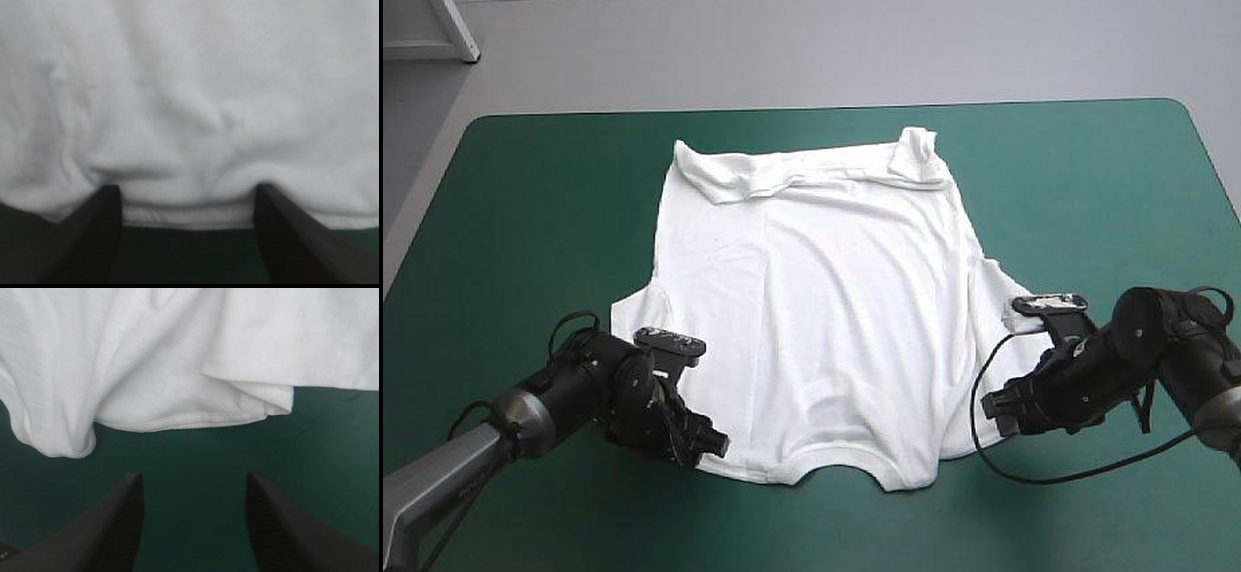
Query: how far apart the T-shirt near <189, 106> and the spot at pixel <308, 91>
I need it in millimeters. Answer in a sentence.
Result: The straight-line distance between the T-shirt near <189, 106> and the spot at pixel <308, 91> is 45 millimetres.
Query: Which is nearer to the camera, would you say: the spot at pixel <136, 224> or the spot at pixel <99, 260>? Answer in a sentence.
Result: Measured from the camera, the closer of the spot at pixel <136, 224> and the spot at pixel <99, 260> is the spot at pixel <99, 260>.
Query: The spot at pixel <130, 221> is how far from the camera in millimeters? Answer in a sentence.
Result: The depth of the spot at pixel <130, 221> is 124 millimetres.
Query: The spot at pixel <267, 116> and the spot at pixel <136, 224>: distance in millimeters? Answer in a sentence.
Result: A string stretched from the spot at pixel <267, 116> to the spot at pixel <136, 224> would measure 70 millimetres.
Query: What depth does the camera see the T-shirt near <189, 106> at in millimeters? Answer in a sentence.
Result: The T-shirt near <189, 106> is at a depth of 112 millimetres.
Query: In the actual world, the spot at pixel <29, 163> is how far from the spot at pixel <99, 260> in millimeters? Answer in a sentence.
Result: The spot at pixel <99, 260> lies at a distance from the spot at pixel <29, 163> of about 48 millimetres.
